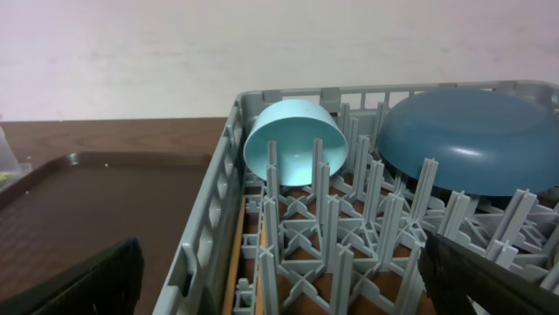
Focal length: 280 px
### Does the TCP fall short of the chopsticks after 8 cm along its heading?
yes

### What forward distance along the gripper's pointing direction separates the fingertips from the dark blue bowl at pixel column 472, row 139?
19.4 cm

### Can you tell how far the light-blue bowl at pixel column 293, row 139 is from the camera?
35.6 cm

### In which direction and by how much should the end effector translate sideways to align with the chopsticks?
4.4 cm to the left

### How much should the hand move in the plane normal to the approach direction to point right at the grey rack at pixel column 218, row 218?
5.4 cm to the left, then 8.7 cm down

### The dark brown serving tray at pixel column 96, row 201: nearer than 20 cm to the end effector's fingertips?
no

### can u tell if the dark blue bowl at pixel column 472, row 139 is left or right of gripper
right

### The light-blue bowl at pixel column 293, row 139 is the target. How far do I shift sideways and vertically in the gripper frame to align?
1.8 cm to the right, then 5.7 cm down

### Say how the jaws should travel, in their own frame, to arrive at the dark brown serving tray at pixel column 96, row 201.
24.8 cm to the left, then 14.4 cm down, then 25.0 cm forward

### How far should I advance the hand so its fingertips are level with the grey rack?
13.9 cm

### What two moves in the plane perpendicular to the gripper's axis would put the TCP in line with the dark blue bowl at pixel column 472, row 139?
19.6 cm to the right, then 3.1 cm down

